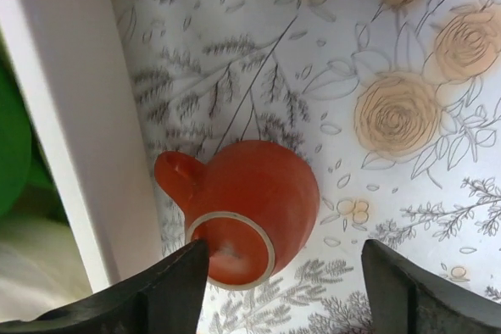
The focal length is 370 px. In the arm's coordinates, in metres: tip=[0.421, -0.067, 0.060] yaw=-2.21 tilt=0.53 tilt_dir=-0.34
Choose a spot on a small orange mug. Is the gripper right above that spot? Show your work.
Small orange mug: at (247, 197)
Where the gripper would land: (284, 246)
Offset right in the picture ≈ -0.016 m
Offset up in the picture ≈ 0.021 m
Picture right, in the arm's axes = (cos(yaw), sin(yaw)) = (cos(-2.21), sin(-2.21)) = (-0.597, -0.803)
Picture up, in the arm's axes = (-sin(yaw), cos(yaw)) = (0.803, -0.597)
Move = offset right * picture right + offset up * picture up = -0.016 * (-0.597, -0.803) + 0.021 * (0.803, -0.597) = (0.026, 0.000) m
New position = tip + move = (0.421, -0.067) + (0.026, 0.000) = (0.447, -0.067) m
Length of the move = sqrt(0.026^2 + 0.000^2) = 0.026 m
Lined up (within 0.02 m)? 0.026 >= 0.02, so no
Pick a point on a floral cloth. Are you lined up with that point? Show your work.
Floral cloth: at (453, 102)
Where the gripper would land: (284, 246)
Offset right in the picture ≈ 0.069 m
Offset up in the picture ≈ 0.053 m
Picture right, in the arm's axes = (cos(yaw), sin(yaw)) = (cos(-2.21), sin(-2.21)) = (-0.597, -0.803)
Picture up, in the arm's axes = (-sin(yaw), cos(yaw)) = (0.803, -0.597)
Move = offset right * picture right + offset up * picture up = 0.069 * (-0.597, -0.803) + 0.053 * (0.803, -0.597) = (0.001, -0.087) m
New position = tip + move = (0.421, -0.067) + (0.001, -0.087) = (0.422, -0.154) m
Length of the move = sqrt(0.001^2 + (-0.087)^2) = 0.087 m
Lined up (within 0.02 m)? 0.087 >= 0.02, so no
